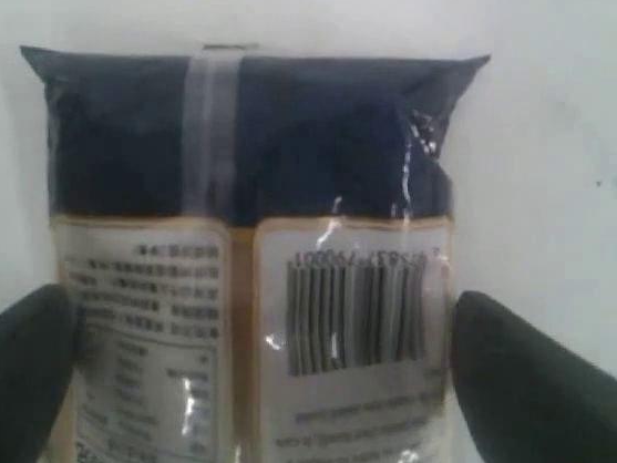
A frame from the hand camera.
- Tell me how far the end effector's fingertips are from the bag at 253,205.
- approximately 3.2 cm
